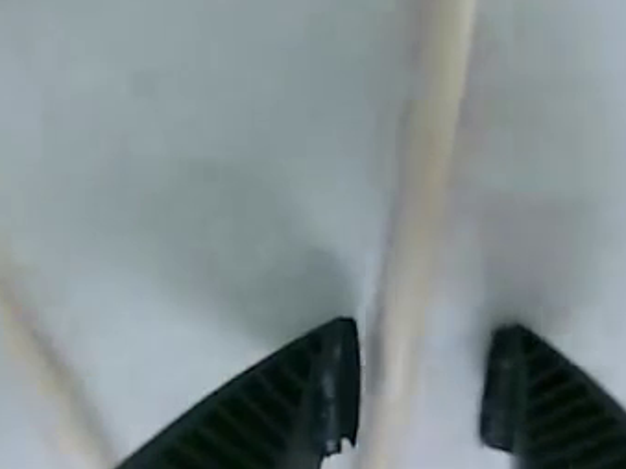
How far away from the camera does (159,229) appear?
126 millimetres

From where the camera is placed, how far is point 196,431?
0.347 ft

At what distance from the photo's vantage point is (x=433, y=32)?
0.111 metres

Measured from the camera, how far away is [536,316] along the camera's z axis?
0.125m

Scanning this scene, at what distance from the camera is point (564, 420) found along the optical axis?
10.4cm

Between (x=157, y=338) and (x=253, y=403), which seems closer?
(x=253, y=403)

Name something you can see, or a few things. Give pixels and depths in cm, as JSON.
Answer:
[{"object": "single chopstick", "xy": [442, 82], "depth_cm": 11.4}]

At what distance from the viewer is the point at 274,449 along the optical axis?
4.07 inches

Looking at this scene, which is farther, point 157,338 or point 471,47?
point 157,338

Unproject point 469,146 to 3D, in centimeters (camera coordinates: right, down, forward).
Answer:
(2.2, -1.2, 11.6)

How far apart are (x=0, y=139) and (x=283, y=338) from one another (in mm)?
50

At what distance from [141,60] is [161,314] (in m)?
0.039

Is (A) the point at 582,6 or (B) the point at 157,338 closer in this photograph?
(A) the point at 582,6

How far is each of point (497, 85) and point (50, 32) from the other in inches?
2.39

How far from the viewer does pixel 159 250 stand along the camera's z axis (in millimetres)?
127

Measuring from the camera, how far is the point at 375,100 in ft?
0.379

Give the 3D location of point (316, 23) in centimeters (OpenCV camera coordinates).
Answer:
(0.1, -2.8, 11.2)

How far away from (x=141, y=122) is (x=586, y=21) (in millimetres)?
62
